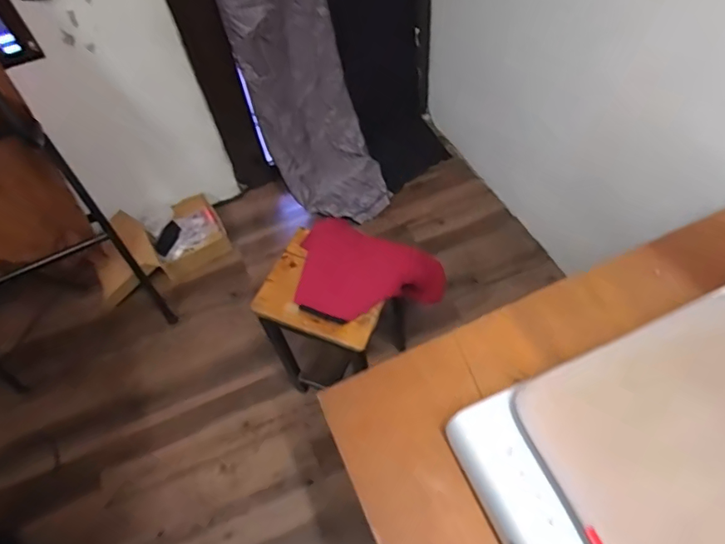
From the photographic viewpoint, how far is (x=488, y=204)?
2.018 m

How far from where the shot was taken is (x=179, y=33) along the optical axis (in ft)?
5.357

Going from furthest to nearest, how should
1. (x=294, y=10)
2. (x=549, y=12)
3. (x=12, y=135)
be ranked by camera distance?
(x=549, y=12)
(x=294, y=10)
(x=12, y=135)

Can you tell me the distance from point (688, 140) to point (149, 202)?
6.537 ft

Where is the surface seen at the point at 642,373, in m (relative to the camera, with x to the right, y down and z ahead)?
(0.360, 0.131, 0.666)

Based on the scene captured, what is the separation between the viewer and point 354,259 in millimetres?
1207

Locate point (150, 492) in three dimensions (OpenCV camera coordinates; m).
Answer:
(-0.638, 0.661, 1.553)

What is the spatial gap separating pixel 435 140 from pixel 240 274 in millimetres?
1051

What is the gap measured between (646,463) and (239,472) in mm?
1232

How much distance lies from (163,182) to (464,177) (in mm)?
1179

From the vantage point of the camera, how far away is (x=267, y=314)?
1.214 m

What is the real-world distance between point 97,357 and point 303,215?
0.918m

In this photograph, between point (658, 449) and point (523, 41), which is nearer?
point (658, 449)

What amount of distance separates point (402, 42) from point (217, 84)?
2.450ft

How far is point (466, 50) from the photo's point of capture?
2.109 meters

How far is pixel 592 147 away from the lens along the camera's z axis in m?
2.091

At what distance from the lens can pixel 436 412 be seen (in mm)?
781

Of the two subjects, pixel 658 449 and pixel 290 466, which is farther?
pixel 290 466

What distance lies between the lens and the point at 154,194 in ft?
6.471

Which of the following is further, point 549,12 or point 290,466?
point 549,12

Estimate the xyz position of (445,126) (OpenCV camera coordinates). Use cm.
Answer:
(36.6, -64.6, 228.9)

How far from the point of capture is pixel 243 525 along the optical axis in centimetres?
146.4

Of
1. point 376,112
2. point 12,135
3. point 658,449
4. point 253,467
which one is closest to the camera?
point 658,449
